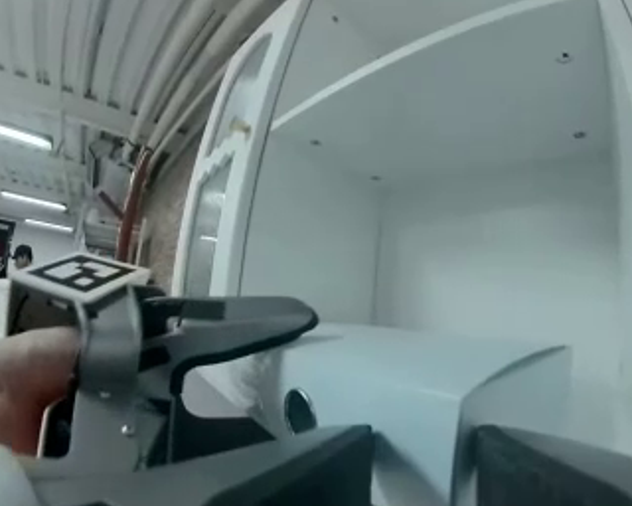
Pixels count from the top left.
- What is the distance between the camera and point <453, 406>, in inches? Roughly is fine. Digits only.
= 3
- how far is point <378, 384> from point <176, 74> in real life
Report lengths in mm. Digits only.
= 2721
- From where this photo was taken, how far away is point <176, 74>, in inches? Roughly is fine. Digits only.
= 85
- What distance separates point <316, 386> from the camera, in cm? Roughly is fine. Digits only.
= 12
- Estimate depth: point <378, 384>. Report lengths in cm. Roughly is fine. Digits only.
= 10
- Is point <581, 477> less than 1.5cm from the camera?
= Nope
